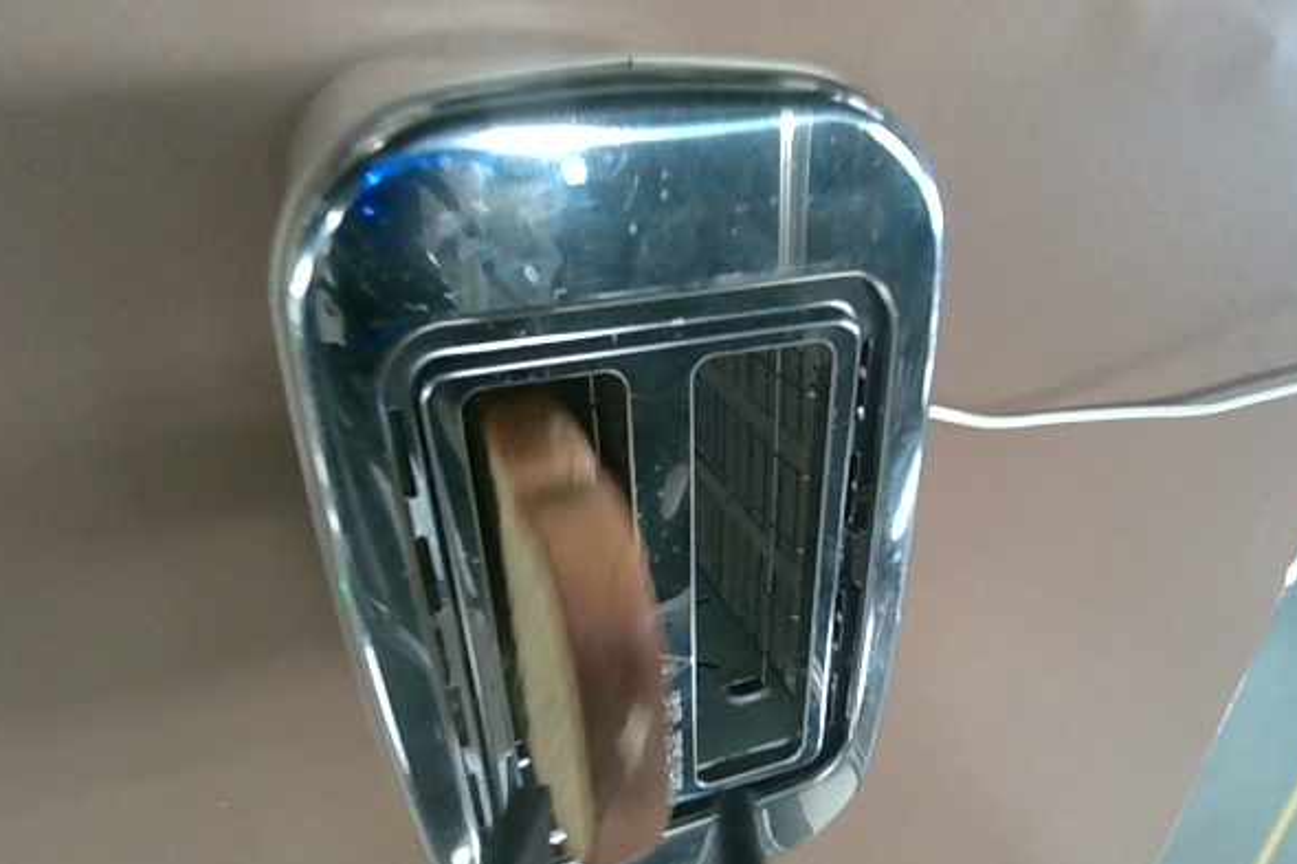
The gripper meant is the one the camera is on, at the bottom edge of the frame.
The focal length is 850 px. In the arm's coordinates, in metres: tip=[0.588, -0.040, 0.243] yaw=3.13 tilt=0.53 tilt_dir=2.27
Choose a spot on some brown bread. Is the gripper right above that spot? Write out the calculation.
Brown bread: pixel (579, 638)
Going straight down, the gripper lands at: (598, 745)
Gap right in the image ≈ -0.002 m
Gap up in the image ≈ 0.029 m
Image right, in the arm's axes = (cos(yaw), sin(yaw)) = (cos(3.13), sin(3.13)) = (-1.000, 0.012)
Image up, in the arm's axes = (-sin(yaw), cos(yaw)) = (-0.012, -1.000)
Move = gap right * image right + gap up * image up = -0.002 * (-1.000, 0.012) + 0.029 * (-0.012, -1.000) = (0.002, -0.029) m
Goal = tip + move = (0.588, -0.040) + (0.002, -0.029) = (0.590, -0.069) m
Distance to move = sqrt(0.002^2 + (-0.029)^2) = 0.029 m
Lined up (within 0.02 m)? 0.029 >= 0.02, so no
